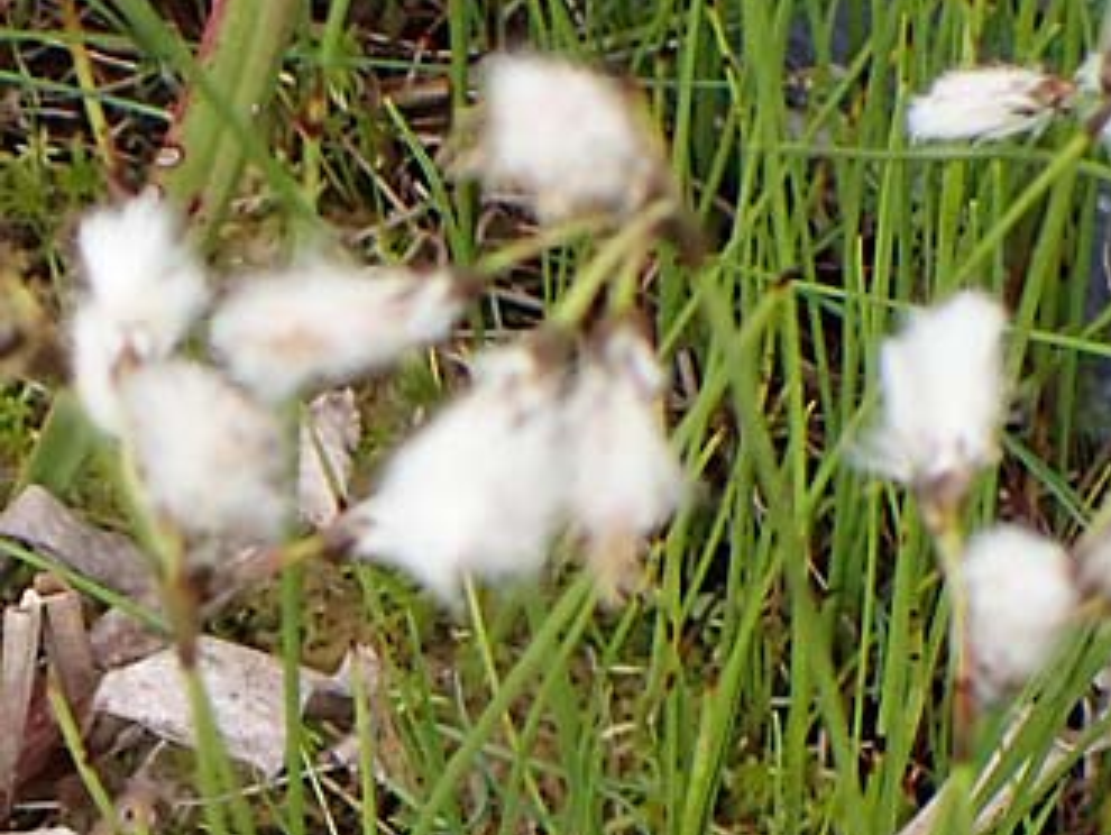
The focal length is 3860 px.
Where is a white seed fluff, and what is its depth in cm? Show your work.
Position in the image: (476, 483)
Opposite edges: (409, 574), (557, 368)
Apparent size = sqrt((557 - 409)^2 + (574 - 368)^2) = 254 px
Physical size ≈ 2.4 cm
Depth = focal length * physical size / apparent size = 3860 * 2.4 / 254 = 36.5 cm
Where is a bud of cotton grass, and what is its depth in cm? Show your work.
Position in the image: (621, 456)
Opposite edges: (614, 594), (621, 328)
Apparent size = sqrt((621 - 614)^2 + (594 - 328)^2) = 266 px
Physical size ≈ 2.5 cm
Depth = focal length * physical size / apparent size = 3860 * 2.5 / 266 = 36.3 cm
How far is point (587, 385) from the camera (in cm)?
36.7
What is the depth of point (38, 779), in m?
0.667
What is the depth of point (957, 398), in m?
0.384
